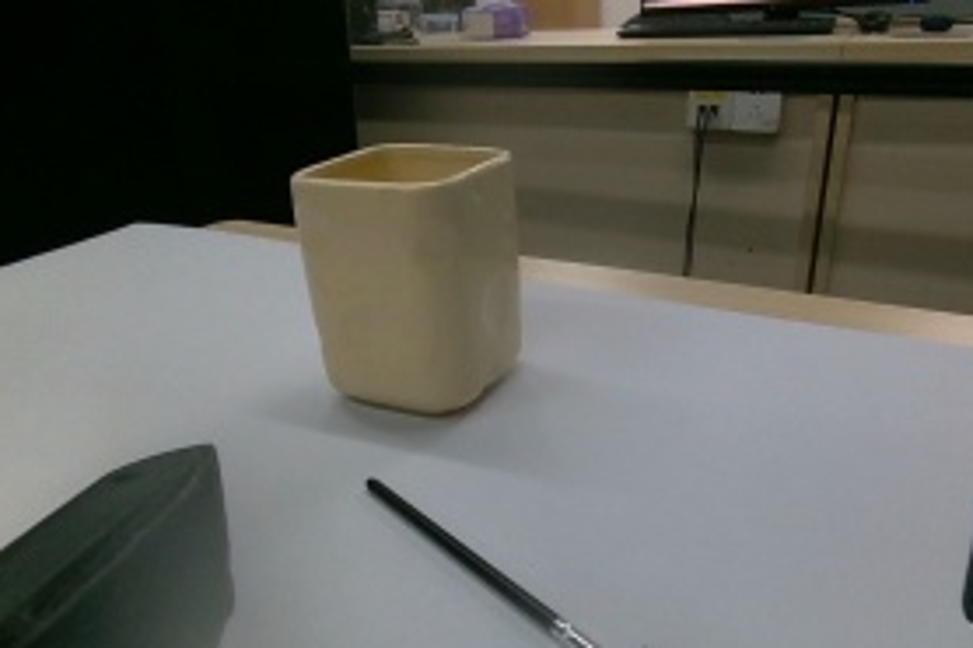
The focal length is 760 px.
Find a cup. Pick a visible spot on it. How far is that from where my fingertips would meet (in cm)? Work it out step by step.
Where the fingertips would meet: pixel (587, 475), depth ~ 11.2 cm
Cup: pixel (407, 211), depth ~ 30.7 cm
Forward = object depth - fingertip depth = 30.7 - 11.2 = 19.5 cm
Right of the fingertips ~ -5.7 cm
Down from the fingertips ~ -9.2 cm
Straight-line distance = sqrt(forward**2 + right**2 + down**2) = sqrt(19.5**2 + (-5.7)**2 + (-9.2)**2) = 22.3 cm
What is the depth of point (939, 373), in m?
0.38
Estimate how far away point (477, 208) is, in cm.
32.8
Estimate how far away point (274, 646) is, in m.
0.24
